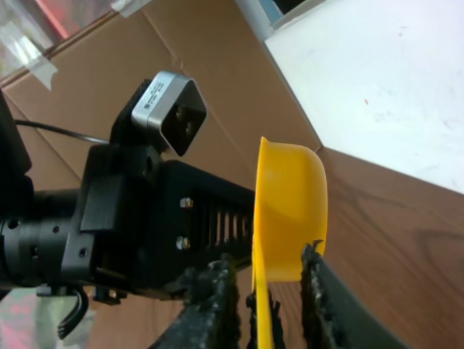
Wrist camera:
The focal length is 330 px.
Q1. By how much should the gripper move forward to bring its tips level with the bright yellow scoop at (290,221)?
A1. roughly 3.7 cm

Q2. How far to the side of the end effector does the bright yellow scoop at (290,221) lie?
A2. 1.3 cm right

